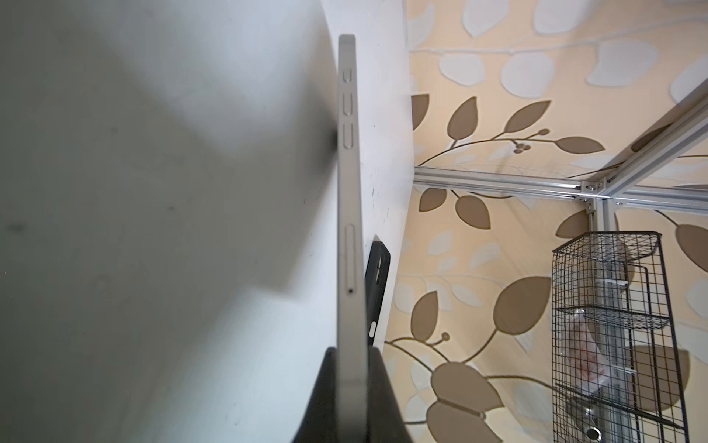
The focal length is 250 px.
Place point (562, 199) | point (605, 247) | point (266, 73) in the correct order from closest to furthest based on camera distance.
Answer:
point (266, 73), point (605, 247), point (562, 199)

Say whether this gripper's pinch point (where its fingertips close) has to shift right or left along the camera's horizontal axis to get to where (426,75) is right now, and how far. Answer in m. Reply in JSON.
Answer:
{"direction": "right", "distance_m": 0.122}

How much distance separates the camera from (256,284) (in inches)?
4.13

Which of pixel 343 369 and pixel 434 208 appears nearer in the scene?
pixel 343 369

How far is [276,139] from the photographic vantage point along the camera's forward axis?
4.11 inches

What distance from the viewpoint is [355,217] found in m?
0.07

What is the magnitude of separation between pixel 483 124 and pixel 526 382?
47.9cm

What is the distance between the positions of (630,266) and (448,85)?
49.7 cm

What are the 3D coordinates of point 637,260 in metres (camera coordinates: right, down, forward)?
(0.568, 0.072, 0.493)

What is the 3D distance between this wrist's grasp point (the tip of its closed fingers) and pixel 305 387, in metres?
0.10

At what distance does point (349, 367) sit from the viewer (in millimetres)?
62

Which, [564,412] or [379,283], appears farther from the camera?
[564,412]

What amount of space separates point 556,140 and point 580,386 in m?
0.39

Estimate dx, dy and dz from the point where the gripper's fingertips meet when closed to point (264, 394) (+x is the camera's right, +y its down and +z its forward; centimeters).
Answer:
(-4.3, 2.9, 2.8)

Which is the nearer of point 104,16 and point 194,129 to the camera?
point 104,16

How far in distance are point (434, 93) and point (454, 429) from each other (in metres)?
0.60

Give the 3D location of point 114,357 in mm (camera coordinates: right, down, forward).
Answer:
(-58, 31, 60)

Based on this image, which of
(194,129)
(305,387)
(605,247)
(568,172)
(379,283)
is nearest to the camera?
(194,129)

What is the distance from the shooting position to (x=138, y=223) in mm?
61

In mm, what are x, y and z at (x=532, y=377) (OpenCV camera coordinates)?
(353, 286, 485)

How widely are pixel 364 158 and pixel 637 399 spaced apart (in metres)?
0.62

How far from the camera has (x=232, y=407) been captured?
0.10 metres

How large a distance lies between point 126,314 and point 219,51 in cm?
7.3

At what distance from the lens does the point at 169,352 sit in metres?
0.07

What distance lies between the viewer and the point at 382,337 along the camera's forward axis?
0.48m

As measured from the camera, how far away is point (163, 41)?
0.06 m

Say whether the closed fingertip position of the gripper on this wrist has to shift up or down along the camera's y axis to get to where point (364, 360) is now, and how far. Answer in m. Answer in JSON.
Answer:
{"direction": "up", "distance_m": 0.018}
